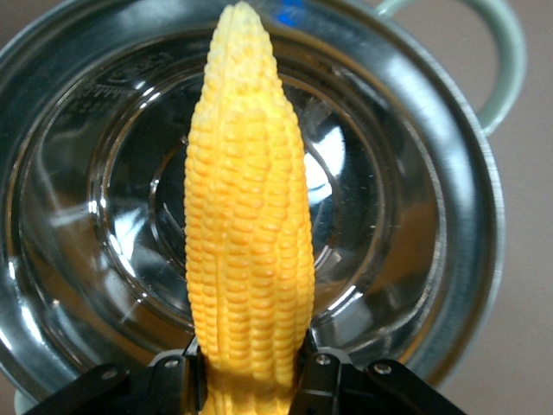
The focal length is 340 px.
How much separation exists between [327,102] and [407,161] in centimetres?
5.9

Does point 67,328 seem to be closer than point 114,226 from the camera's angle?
Yes

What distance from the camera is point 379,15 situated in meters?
0.147

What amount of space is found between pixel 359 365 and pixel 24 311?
7.58 inches

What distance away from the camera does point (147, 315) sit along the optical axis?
22.5 centimetres

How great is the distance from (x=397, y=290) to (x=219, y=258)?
0.411 feet

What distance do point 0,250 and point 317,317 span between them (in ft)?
0.631

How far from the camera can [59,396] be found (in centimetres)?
9.7

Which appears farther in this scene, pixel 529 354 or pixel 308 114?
pixel 529 354

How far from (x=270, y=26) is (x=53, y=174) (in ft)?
0.483

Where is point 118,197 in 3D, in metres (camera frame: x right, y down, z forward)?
(-0.110, -0.008, 0.230)

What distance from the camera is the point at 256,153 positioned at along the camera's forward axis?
0.359 ft

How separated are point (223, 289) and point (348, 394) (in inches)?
2.14

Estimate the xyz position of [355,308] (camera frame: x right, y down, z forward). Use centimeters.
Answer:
(5.0, 6.4, 21.6)

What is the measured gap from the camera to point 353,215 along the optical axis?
24.4 cm

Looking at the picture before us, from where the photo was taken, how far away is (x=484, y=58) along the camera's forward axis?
23.9 centimetres

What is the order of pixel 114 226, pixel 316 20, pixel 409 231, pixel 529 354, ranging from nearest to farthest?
1. pixel 316 20
2. pixel 409 231
3. pixel 114 226
4. pixel 529 354

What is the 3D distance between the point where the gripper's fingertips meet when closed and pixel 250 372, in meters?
0.036

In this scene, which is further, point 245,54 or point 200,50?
point 200,50

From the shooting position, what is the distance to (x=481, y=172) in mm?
156

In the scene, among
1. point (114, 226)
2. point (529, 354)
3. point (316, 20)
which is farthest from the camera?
point (529, 354)

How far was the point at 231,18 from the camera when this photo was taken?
0.112m

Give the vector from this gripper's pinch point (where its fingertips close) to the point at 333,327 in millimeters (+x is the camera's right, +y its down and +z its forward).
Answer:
(46, 16, 51)

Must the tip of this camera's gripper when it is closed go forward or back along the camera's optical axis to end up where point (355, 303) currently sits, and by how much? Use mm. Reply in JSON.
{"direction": "forward", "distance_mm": 55}

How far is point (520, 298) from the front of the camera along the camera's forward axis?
0.995 feet

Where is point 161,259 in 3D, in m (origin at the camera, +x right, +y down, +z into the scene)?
(-0.087, 0.038, 0.248)

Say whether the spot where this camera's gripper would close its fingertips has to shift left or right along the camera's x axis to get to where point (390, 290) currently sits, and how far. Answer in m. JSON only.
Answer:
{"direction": "right", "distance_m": 0.078}
